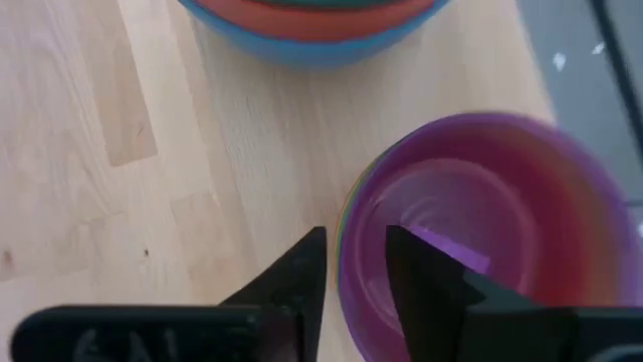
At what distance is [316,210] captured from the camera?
33.9 centimetres

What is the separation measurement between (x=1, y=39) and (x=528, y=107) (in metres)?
0.556

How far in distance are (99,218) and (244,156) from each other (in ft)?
0.514

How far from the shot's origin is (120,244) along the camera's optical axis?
323mm

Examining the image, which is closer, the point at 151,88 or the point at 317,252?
the point at 317,252

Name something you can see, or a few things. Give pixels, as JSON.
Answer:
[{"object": "purple bowl", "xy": [482, 231]}]

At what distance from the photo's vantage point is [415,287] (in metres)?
0.079

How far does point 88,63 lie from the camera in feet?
1.081

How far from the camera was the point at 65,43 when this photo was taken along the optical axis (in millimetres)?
329

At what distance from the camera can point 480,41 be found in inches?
14.05

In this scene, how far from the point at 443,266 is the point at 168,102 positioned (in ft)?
1.100

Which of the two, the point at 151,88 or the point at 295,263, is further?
the point at 151,88

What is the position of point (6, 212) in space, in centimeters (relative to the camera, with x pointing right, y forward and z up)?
(-31.2, 31.8, -2.9)

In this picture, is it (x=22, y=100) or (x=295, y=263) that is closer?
(x=295, y=263)

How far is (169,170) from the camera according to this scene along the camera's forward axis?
0.330 m

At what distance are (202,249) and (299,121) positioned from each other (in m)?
0.165

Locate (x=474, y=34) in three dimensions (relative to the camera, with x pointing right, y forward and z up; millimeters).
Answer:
(168, 357, 165)

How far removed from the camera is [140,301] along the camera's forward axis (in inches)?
12.66
